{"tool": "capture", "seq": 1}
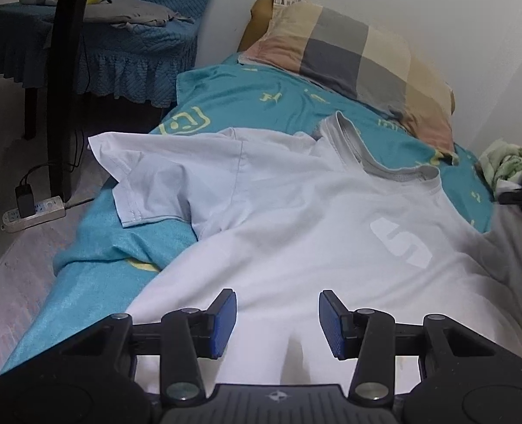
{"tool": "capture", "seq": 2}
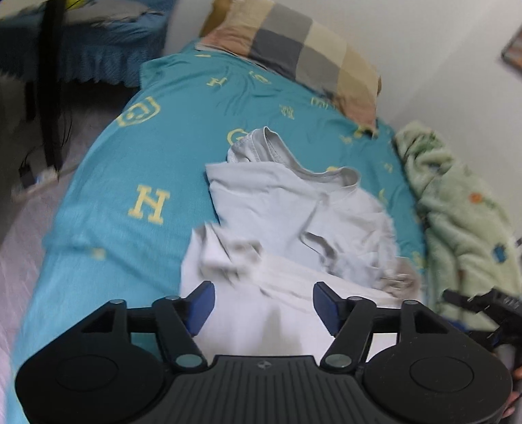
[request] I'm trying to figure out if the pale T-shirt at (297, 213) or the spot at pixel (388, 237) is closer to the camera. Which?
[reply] The pale T-shirt at (297, 213).
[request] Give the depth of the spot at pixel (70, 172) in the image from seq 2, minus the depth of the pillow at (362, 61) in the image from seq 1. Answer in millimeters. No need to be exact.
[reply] -206 mm.
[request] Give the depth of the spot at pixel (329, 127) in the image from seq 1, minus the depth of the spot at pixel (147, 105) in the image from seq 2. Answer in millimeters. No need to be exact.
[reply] 78 mm.
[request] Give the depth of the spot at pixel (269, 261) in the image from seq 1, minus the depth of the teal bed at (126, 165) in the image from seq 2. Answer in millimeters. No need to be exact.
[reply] -55 mm.
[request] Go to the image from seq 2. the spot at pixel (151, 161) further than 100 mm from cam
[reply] Yep.
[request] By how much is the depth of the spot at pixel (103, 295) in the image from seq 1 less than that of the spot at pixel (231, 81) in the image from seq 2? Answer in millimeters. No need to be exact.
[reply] 337 mm.
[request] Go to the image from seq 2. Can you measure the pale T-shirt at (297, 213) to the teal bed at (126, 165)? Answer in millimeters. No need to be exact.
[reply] 234 mm.
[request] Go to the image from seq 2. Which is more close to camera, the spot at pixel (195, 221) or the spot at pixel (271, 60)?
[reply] The spot at pixel (195, 221).
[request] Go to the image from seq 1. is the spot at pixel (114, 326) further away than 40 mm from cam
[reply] Yep.
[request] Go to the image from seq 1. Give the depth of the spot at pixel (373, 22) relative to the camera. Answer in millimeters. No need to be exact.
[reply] 1025 mm.
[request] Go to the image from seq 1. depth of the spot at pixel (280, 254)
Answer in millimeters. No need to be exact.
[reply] 252 mm.
